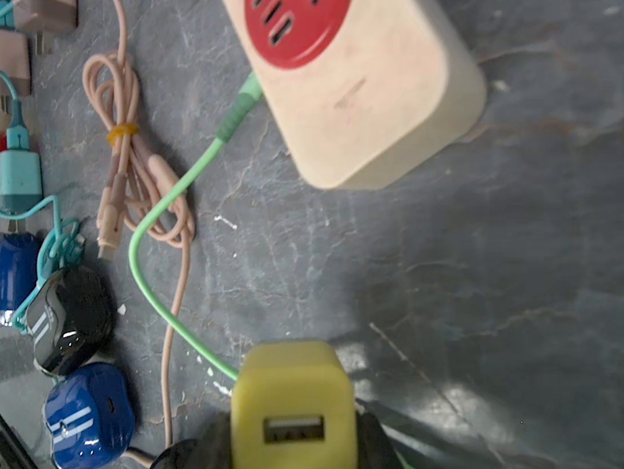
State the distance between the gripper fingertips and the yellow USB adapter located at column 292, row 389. 1.0 in
